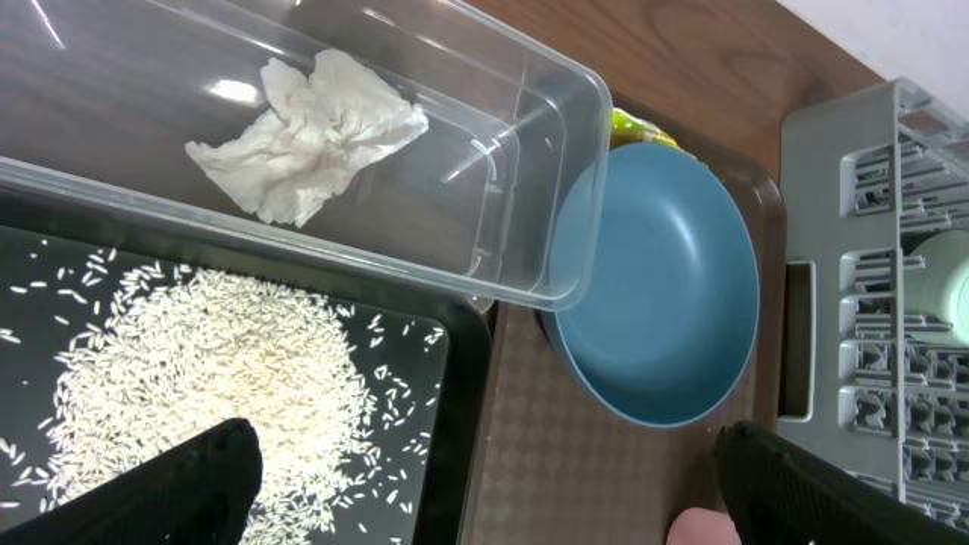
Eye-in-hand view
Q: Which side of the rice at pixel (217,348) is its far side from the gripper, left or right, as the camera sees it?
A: left
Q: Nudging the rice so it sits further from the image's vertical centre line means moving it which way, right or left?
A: left
